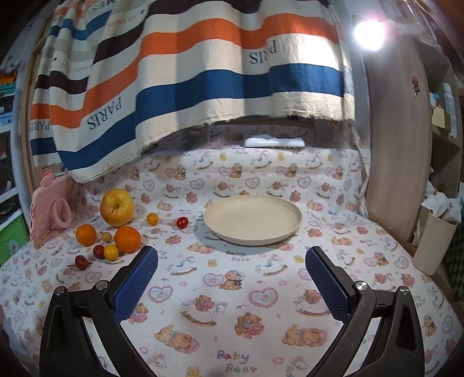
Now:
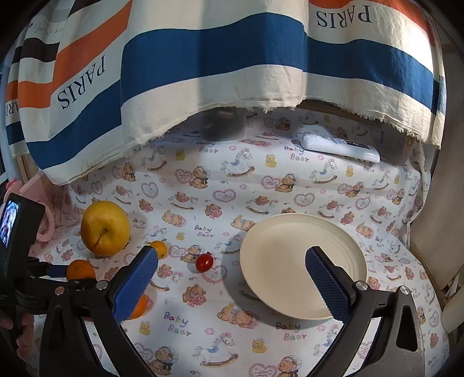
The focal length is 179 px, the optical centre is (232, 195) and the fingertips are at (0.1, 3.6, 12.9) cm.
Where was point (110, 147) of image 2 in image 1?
[125, 153]
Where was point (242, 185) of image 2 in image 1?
[207, 175]
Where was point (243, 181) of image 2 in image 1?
[207, 172]
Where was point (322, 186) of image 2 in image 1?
[262, 170]
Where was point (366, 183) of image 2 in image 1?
[299, 164]
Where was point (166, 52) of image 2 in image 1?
[159, 98]
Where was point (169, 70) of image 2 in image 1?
[161, 107]
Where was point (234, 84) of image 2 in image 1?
[195, 113]
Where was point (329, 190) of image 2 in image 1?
[269, 173]
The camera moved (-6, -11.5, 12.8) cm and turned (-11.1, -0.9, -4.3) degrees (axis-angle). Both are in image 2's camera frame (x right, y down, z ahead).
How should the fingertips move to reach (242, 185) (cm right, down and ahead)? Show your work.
Same point in image 1: (207, 175)
Lens distortion: small
With the camera's turn undone = (207, 175) rotated by (11.1, 0.9, 4.3) degrees = (212, 137)
Disparity in y = 137 − 185 = -48 px
Pixels from centre = 137 − 195 = -58 px
Depth = (focal length × move down − pixels from centre × move ahead) ÷ disparity = (179 × (-11.5) − (-58) × 12.8) ÷ (-48) = (-2058.5 − (-742.4)) ÷ (-48) = -1316.1 ÷ (-48) = 27.4 cm
Right of the camera ≈ 1.7 cm
Down from the camera ≈ -1.5 cm
Offset = (right, down, depth) − fingertips = (1.7, -1.5, 27.4) − (0.1, 3.6, 12.9) = (1.6, -5.1, 14.5) cm
Is that point where the fingertips would close? no
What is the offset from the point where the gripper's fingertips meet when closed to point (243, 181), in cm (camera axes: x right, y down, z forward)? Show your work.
Same point in image 1: (207, 172)
Lens distortion: small
With the camera's turn undone = (207, 172) rotated by (11.1, 0.9, 4.3) degrees = (212, 134)
Disparity in y = 134 − 181 = -47 px
Pixels from centre = 134 − 195 = -61 px
Depth = (focal length × move down − pixels from centre × move ahead) ÷ disparity = (179 × (-11.5) − (-61) × 12.8) ÷ (-47) = (-2058.5 − (-780.8)) ÷ (-47) = -1277.7 ÷ (-47) = 27.2 cm
Right of the camera = (x − centre x) × depth ÷ focal length = (243 − 232) × 27.2 ÷ 179 = 1.7 cm
Down from the camera = (y − centre y) × depth ÷ focal length = (181 − 195) × 27.2 ÷ 179 = -2.1 cm
Offset = (right, down, depth) − fingertips = (1.7, -2.1, 27.2) − (0.1, 3.6, 12.9) = (1.6, -5.7, 14.3) cm
Is that point where the fingertips would close? no
